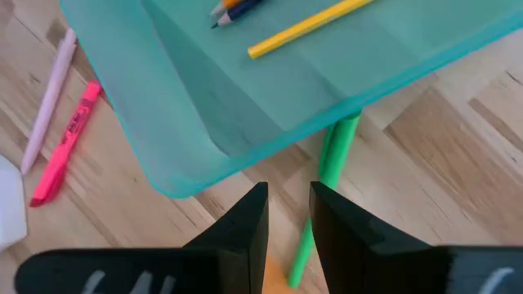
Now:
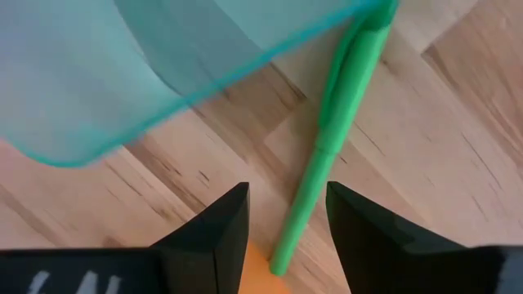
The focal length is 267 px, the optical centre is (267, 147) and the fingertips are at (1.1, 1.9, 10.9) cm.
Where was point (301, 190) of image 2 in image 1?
[308, 221]
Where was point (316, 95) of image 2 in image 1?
[317, 156]
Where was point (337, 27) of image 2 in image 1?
[330, 123]
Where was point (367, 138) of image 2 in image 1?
[352, 185]
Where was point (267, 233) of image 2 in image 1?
[286, 256]
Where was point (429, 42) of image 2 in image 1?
[387, 123]
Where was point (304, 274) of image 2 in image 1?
[313, 289]
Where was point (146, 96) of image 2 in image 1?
[208, 158]
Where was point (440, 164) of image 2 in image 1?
[405, 204]
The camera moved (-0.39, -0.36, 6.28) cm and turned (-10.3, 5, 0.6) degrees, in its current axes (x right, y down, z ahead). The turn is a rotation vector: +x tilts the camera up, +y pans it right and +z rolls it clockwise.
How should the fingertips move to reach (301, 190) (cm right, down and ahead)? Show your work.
Same point in image 1: (308, 221)
Lens distortion: small
Without the rotation = (308, 221) rotated by (10.3, -5, -0.6) degrees = (284, 170)
Shift in y = 170 - 190 = -20 px
Pixels from centre = 170 - 147 = 23 px
Depth = (focal length * move down - pixels from centre * move ahead) / shift = (267 * (-0.36) - 23 * 6.28) / (-20) = (-96.12 - 144.44) / (-20) = -240.56 / (-20) = 12.0 cm
Right of the camera = (x - centre x) * depth / focal length = (301 - 267) * 12.0 / 267 = 1.5 cm
Down from the camera = (y - centre y) * depth / focal length = (190 - 147) * 12.0 / 267 = 1.9 cm
Offset = (right, down, depth) - fingertips = (1.5, 1.9, 12.0) - (1.1, 1.9, 10.9) = (0.4, 0.0, 1.1) cm
Between the fingers? maybe
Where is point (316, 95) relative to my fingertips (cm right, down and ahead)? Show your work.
Same point in image 1: (317, 156)
Lens distortion: small
Without the rotation = (317, 156) rotated by (10.3, -5, -0.6) degrees = (293, 107)
Shift in x = 293 - 316 = -23 px
Pixels from centre = 293 - 267 = 26 px
Depth = (focal length * move right - pixels from centre * move ahead) / shift = (267 * (-0.39) - 26 * 6.28) / (-23) = (-104.13 - 163.28) / (-23) = -267.41 / (-23) = 11.6 cm
Right of the camera = (x - centre x) * depth / focal length = (316 - 267) * 11.6 / 267 = 2.1 cm
Down from the camera = (y - centre y) * depth / focal length = (95 - 147) * 11.6 / 267 = -2.3 cm
Offset = (right, down, depth) - fingertips = (2.1, -2.3, 11.6) - (1.1, 1.9, 10.9) = (1.0, -4.2, 0.7) cm
Between the fingers? no
